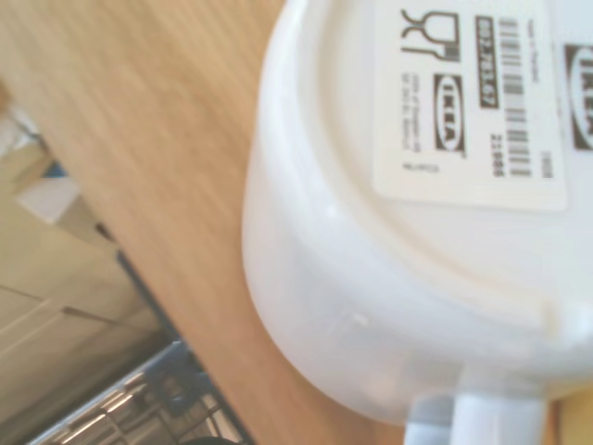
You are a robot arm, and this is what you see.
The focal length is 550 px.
Input: How far away does the spot at 36,72 sit from the point where this was shot?
Output: 0.165 m.
Input: What's the extra depth of the spot at 34,143 beyond the spot at 31,106?
Output: 0.025 m.
Input: Next, the distance between the spot at 83,124 and the spot at 34,143.
Output: 0.037 m.
Input: Estimate the camera's range to the spot at 83,124.
Output: 0.164 m.
